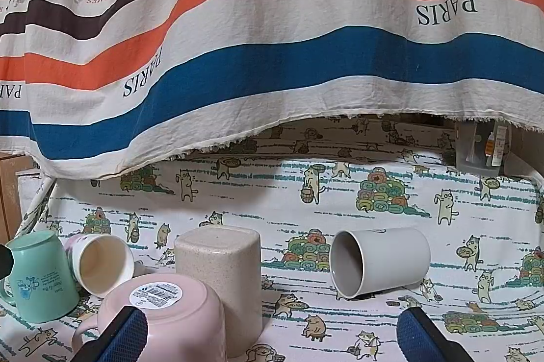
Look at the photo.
Q1. Depth to the pink mug seen at 170,347, please. Measure in millimetres. Answer in JSON.
A1. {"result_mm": 143}

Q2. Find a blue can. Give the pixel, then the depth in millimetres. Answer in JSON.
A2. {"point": null, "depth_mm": null}

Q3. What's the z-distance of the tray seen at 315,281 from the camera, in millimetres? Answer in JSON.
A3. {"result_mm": null}

Q4. Is a beige square cup visible? Answer in JSON.
A4. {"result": true}

Q5. Point to a plain mug, then give the depth in millimetres. Answer in JSON.
A5. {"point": [381, 262], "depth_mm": 317}

